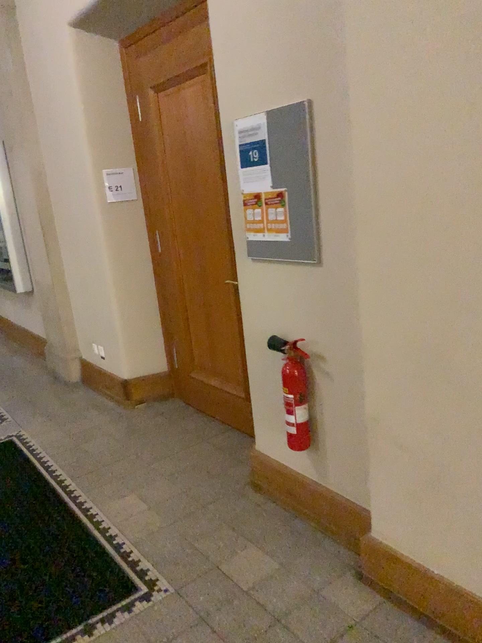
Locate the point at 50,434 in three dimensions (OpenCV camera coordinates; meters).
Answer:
(-1.31, 0.83, 3.68)

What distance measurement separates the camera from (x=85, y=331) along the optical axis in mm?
4527

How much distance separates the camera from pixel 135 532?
250cm

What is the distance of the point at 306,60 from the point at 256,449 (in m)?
1.79

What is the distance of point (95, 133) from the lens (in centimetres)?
358

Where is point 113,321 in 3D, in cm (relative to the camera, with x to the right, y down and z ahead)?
(-94, 5, 396)

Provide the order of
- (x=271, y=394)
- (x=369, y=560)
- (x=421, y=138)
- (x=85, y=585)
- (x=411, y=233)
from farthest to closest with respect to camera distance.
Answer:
(x=271, y=394)
(x=85, y=585)
(x=369, y=560)
(x=411, y=233)
(x=421, y=138)

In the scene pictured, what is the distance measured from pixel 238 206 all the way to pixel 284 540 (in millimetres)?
1489

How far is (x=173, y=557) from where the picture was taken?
2.30 m

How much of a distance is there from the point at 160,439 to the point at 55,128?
2.46 metres

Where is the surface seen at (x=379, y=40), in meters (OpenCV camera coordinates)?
(0.40, -0.79, 1.52)

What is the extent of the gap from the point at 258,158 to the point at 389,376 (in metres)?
1.04

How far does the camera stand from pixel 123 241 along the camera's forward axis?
12.5 feet

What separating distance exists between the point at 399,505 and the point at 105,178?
9.29 ft

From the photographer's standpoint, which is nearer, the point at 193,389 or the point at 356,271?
the point at 356,271

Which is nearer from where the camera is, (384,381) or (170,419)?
(384,381)

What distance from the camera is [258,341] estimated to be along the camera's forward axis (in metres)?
2.53

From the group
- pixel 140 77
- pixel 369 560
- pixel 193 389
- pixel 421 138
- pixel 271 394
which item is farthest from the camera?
pixel 193 389

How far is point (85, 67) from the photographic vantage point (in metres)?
3.49

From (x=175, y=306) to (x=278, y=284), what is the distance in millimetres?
1642

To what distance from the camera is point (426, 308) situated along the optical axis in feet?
5.23

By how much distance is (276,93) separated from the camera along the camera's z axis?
2.05m

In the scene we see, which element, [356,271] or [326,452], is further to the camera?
[326,452]
